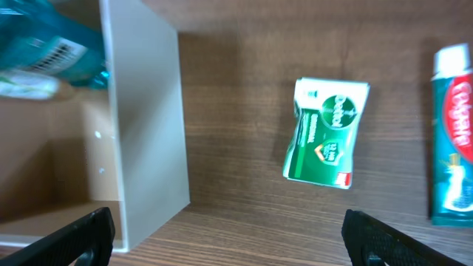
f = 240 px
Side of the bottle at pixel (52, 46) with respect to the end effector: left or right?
left
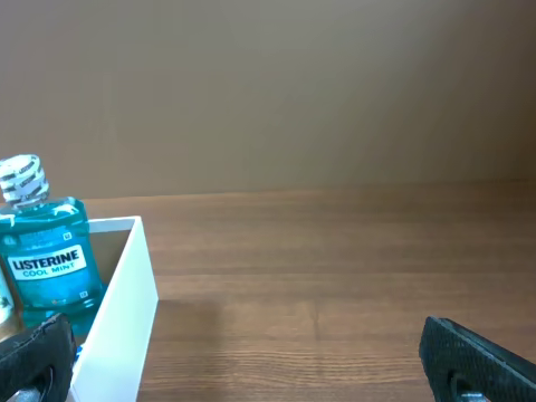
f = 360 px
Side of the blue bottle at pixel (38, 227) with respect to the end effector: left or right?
left
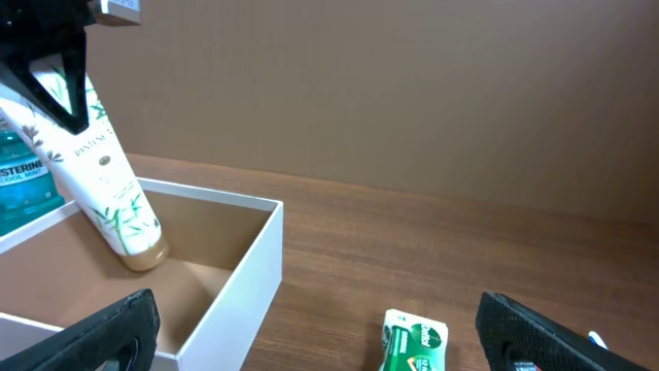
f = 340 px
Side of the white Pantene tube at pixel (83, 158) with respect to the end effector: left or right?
left
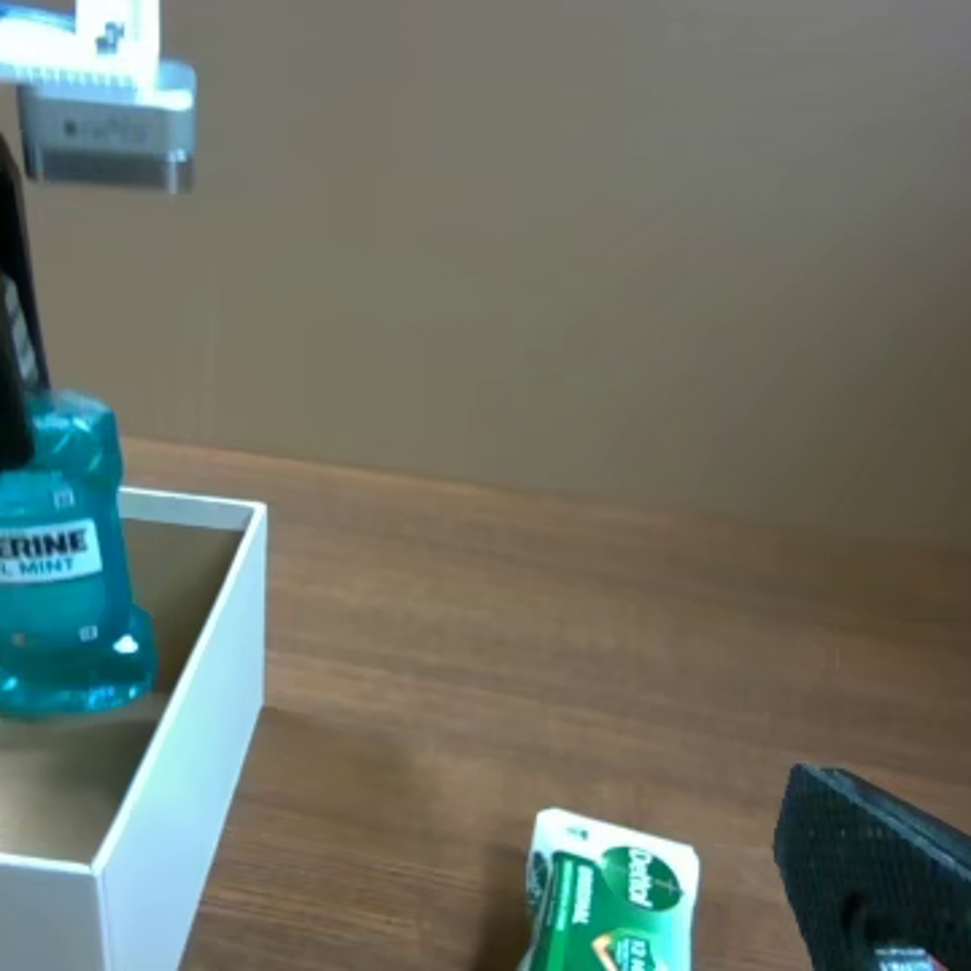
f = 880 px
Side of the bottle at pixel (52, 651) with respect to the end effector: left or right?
left
